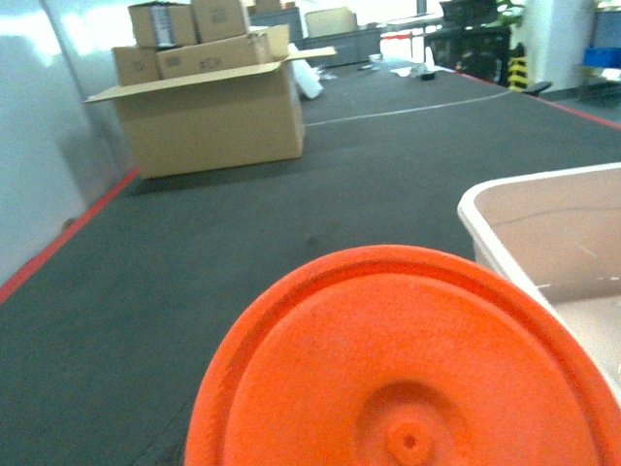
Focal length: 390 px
Distance of point [129, 136] from the lens? [inches] Answer in JSON. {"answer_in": 40.1}
Depth reading at point [147, 180]? [inches] Answer in JSON. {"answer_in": 43.3}
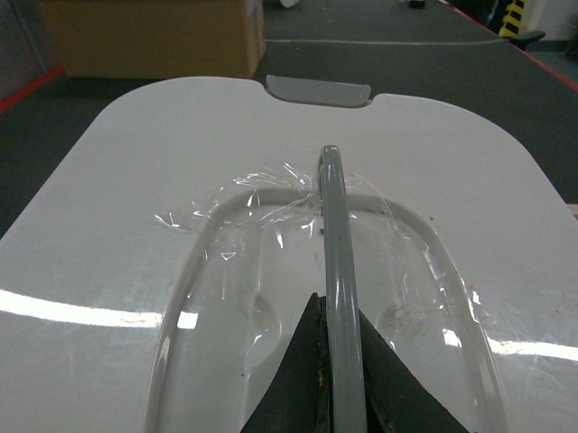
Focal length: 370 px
Distance of point [99, 292] from the lens? [inches] Answer in JSON. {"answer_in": 4.7}
Depth reading at point [453, 336]? [inches] Answer in JSON. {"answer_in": 4.6}
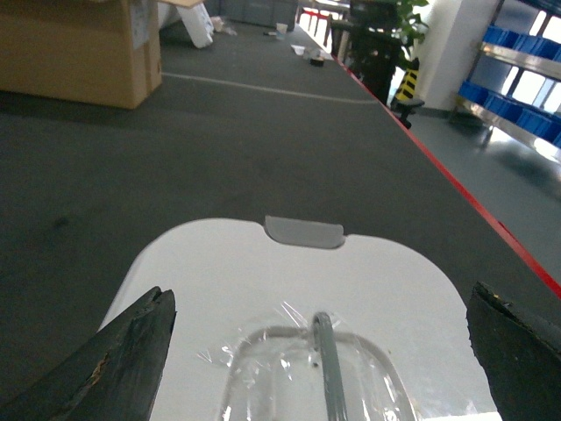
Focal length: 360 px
Distance of point [278, 408] from the lens? [inches] Answer in JSON. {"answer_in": 6.7}
Depth reading at point [310, 57]? [inches] Answer in JSON. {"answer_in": 67.6}
